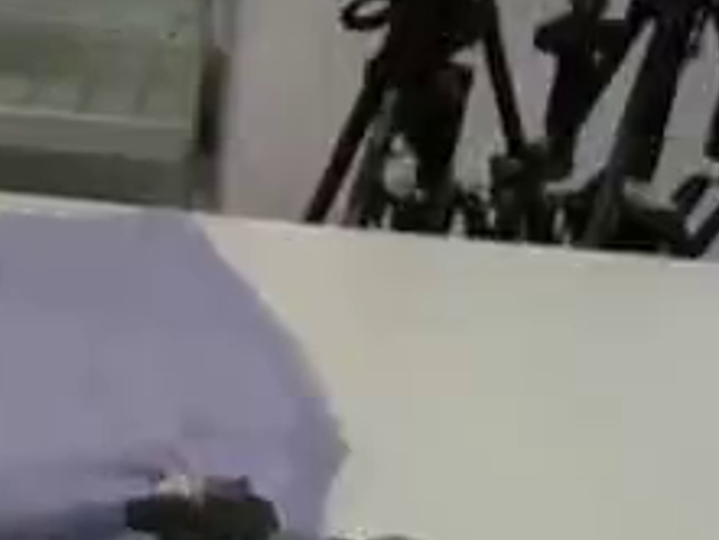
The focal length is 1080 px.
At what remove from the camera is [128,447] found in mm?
454

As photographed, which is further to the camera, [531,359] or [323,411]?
[531,359]

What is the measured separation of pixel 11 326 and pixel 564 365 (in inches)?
11.50

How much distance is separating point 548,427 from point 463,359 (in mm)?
68

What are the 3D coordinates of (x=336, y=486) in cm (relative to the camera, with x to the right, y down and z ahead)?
(-1.1, 9.2, 46.2)

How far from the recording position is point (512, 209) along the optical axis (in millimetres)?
1269

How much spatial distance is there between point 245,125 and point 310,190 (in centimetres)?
12.9

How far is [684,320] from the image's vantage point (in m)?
0.67

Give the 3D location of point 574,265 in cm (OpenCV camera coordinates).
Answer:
(13.4, -0.3, 72.8)

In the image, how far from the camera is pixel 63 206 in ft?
2.31

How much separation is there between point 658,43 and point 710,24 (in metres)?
0.11

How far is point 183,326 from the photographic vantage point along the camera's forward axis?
566 millimetres

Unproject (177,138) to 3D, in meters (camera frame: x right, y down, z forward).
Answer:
(-0.186, -0.133, 1.080)

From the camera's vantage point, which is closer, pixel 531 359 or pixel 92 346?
pixel 92 346

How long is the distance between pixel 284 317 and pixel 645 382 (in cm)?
19.2

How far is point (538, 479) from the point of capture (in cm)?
49.2

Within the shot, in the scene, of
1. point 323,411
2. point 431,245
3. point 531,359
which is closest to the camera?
point 323,411

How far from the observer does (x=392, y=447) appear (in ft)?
1.63

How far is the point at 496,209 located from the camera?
1.26 metres

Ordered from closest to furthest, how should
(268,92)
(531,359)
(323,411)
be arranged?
(323,411) → (531,359) → (268,92)

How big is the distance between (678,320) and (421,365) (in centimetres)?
18.4

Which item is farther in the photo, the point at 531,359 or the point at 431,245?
the point at 431,245

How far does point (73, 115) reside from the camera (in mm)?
1082
